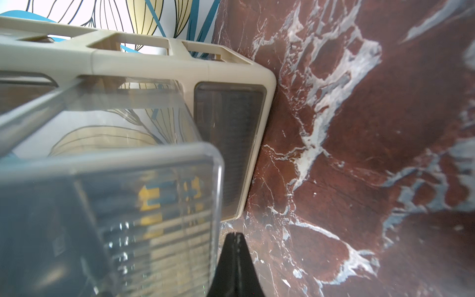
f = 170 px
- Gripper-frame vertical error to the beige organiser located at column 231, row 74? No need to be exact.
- For the arm to point straight at the beige organiser located at column 231, row 74, its up/down shift in the tool frame is 8 centimetres up.
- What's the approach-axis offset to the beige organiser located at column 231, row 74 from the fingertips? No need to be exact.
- The along-axis distance from the fingertips to the beige organiser located at column 231, row 74 works out to 9 centimetres.
